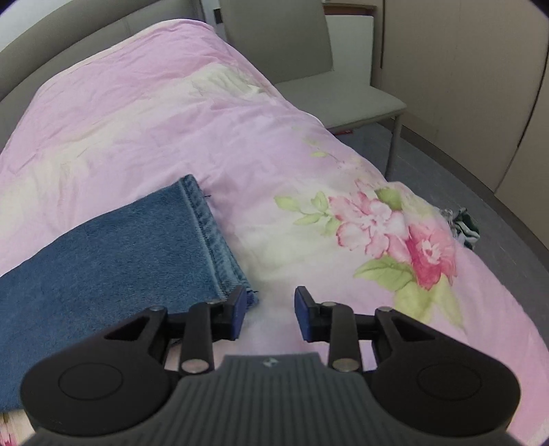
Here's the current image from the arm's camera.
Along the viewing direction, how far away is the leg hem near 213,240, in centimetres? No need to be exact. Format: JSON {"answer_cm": 22}
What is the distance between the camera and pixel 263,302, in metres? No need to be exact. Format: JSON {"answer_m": 0.19}
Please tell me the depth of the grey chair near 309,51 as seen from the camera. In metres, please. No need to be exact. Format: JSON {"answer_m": 0.79}
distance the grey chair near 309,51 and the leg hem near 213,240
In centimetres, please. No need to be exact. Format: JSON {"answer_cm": 91}
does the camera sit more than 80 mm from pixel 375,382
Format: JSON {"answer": false}
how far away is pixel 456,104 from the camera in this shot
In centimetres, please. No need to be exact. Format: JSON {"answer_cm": 82}
